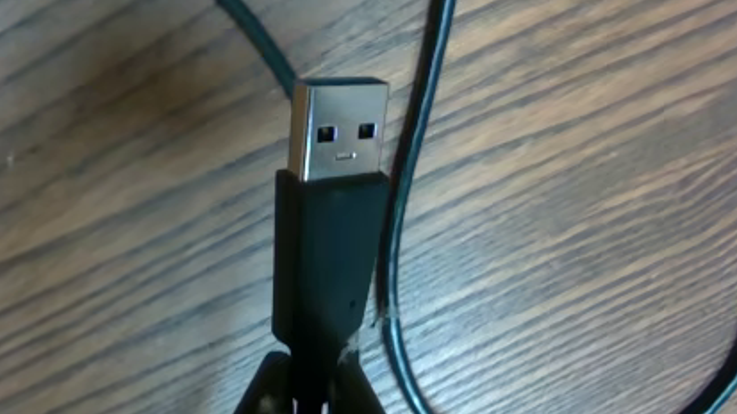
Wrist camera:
Q1. Is pixel (650, 395) set back farther from the camera than pixel (514, 209)?
Options: No | Yes
A1. Yes

Q2. Give me the range from the camera to pixel (595, 243).
Options: 40 cm | 61 cm | 26 cm | 17 cm
A2. 17 cm

Q3. Distance, pixel (302, 188) to pixel (650, 395)?
Options: 8 cm | 32 cm | 16 cm
A3. 16 cm

Q4. Out of pixel (691, 220) and pixel (302, 188), which is closer in?
Options: pixel (691, 220) | pixel (302, 188)
A4. pixel (302, 188)

Q5. Please report the distance between the lens and pixel (18, 77).
Options: 12 cm | 4 cm | 7 cm
A5. 12 cm

Q6. what is distance of pixel (15, 43) to the camera
Options: 49 cm | 24 cm | 11 cm | 103 cm
A6. 11 cm

Q7. What's the as-the-crow-flies distance from pixel (691, 220) to pixel (595, 243)?
Options: 2 cm | 3 cm
A7. 3 cm

